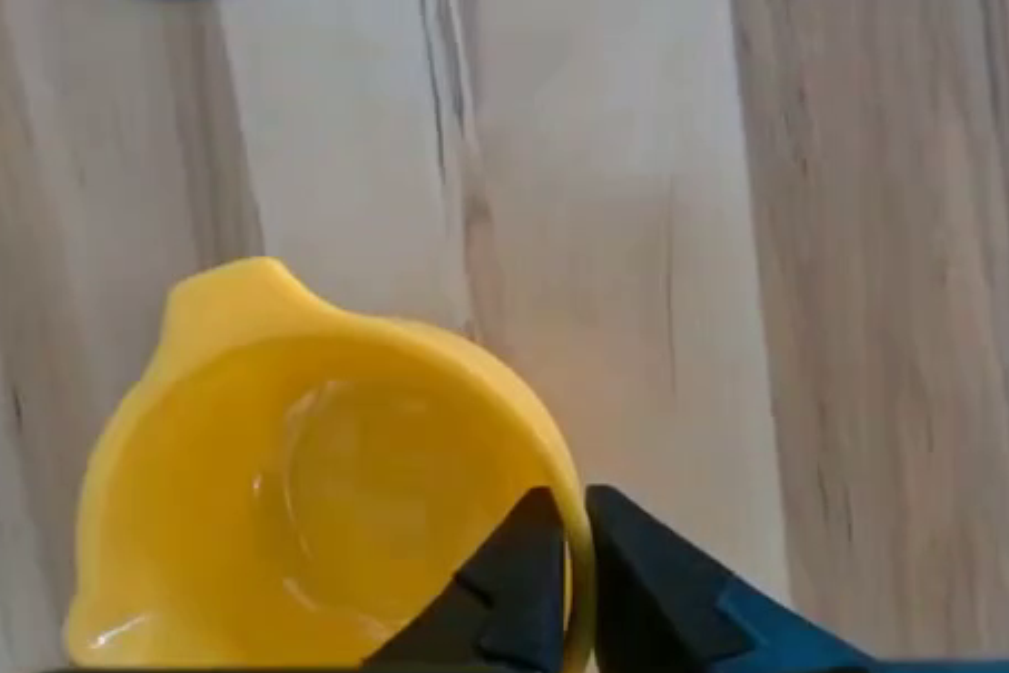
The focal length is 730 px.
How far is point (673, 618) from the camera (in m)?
0.066
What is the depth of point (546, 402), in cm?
13.4
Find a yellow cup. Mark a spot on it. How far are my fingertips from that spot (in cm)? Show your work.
Where the fingertips would meet: at (580, 516), depth ≈ 10.9 cm
Yellow cup: at (326, 446), depth ≈ 12.8 cm
Ahead = object depth - fingertip depth = 12.8 - 10.9 = 1.9 cm
Right of the fingertips ≈ -4.3 cm
Down from the fingertips ≈ -0.9 cm
Distance = sqrt(ahead^2 + right^2 + down^2) = sqrt(1.9^2 + (-4.3)^2 + (-0.9)^2) = 4.8 cm
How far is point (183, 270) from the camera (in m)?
0.143
